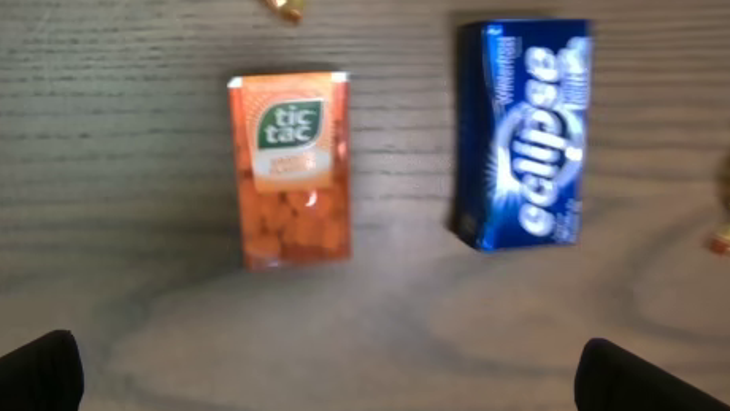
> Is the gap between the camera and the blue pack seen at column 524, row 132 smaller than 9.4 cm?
no
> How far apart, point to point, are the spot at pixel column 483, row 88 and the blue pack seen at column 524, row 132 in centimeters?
2.0 cm
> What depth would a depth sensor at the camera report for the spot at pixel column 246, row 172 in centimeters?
16.2 cm
